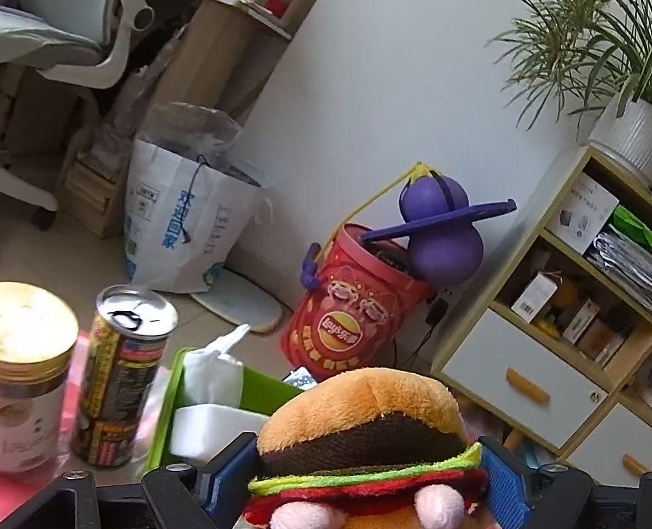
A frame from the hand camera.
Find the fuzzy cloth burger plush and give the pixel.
(366, 434)
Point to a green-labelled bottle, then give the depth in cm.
I can't answer that: there isn't a green-labelled bottle in the photo.
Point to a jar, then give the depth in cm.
(14, 377), 22 centimeters
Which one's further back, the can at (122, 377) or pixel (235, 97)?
The farther one is pixel (235, 97).
